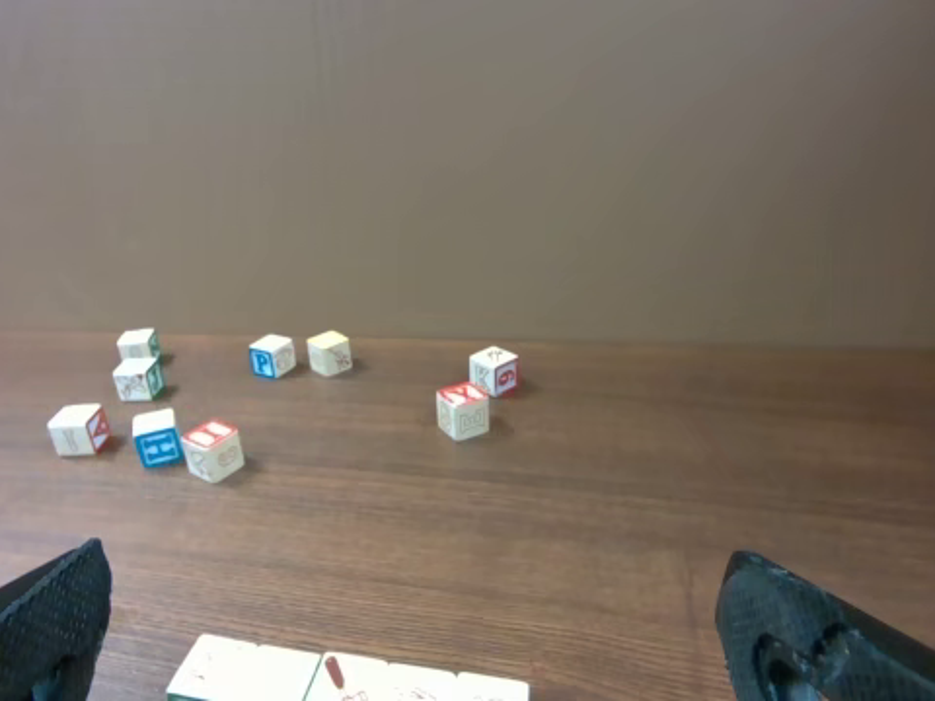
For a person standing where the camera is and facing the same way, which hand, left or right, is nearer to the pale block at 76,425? Left.
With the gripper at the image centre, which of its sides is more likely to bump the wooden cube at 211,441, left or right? Left.
